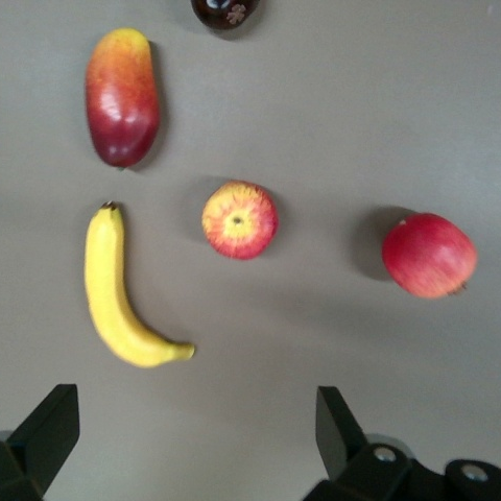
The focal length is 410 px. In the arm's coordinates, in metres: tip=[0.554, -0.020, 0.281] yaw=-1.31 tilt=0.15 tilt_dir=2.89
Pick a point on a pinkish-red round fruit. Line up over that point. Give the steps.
Pinkish-red round fruit: pixel (429, 256)
Going straight down, the gripper lands at: (232, 255)
Error right in the image ≈ 0.175 m
Error up in the image ≈ 0.014 m
Image right, in the arm's axes = (cos(yaw), sin(yaw)) = (cos(-1.31), sin(-1.31)) = (0.258, -0.966)
Image up, in the arm's axes = (-sin(yaw), cos(yaw)) = (0.966, 0.258)
Move = error right * image right + error up * image up = 0.175 * (0.258, -0.966) + 0.014 * (0.966, 0.258) = (0.059, -0.165) m
New position = tip + move = (0.554, -0.020) + (0.059, -0.165) = (0.613, -0.185) m
Length of the move = sqrt(0.059^2 + (-0.165)^2) = 0.175 m
Already lined up (within 0.02 m)? 0.175 >= 0.02, so no
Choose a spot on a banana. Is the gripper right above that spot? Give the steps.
Banana: pixel (141, 347)
Going straight down, the gripper lands at: (232, 255)
Error right in the image ≈ -0.099 m
Error up in the image ≈ -0.096 m
Image right, in the arm's axes = (cos(yaw), sin(yaw)) = (cos(-1.31), sin(-1.31)) = (0.258, -0.966)
Image up, in the arm's axes = (-sin(yaw), cos(yaw)) = (0.966, 0.258)
Move = error right * image right + error up * image up = -0.099 * (0.258, -0.966) + (-0.096) * (0.966, 0.258) = (-0.118, 0.071) m
New position = tip + move = (0.554, -0.020) + (-0.118, 0.071) = (0.436, 0.051) m
Length of the move = sqrt((-0.118)^2 + 0.071^2) = 0.138 m
Lined up (within 0.02 m)? 0.138 >= 0.02, so no
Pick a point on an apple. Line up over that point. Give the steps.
Apple: pixel (238, 219)
Going straight down, the gripper lands at: (232, 255)
Error right in the image ≈ 0.009 m
Error up in the image ≈ 0.047 m
Image right, in the arm's axes = (cos(yaw), sin(yaw)) = (cos(-1.31), sin(-1.31)) = (0.258, -0.966)
Image up, in the arm's axes = (-sin(yaw), cos(yaw)) = (0.966, 0.258)
Move = error right * image right + error up * image up = 0.009 * (0.258, -0.966) + 0.047 * (0.966, 0.258) = (0.048, 0.003) m
New position = tip + move = (0.554, -0.020) + (0.048, 0.003) = (0.602, -0.017) m
Length of the move = sqrt(0.048^2 + 0.003^2) = 0.048 m
Already lined up (within 0.02 m)? 0.048 >= 0.02, so no
